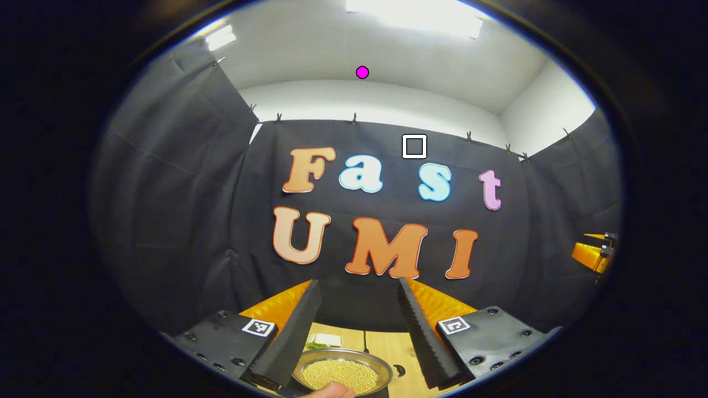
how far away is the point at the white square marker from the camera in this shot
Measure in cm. 90.8
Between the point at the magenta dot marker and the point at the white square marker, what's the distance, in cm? 187.9
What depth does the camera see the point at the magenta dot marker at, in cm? 177.1
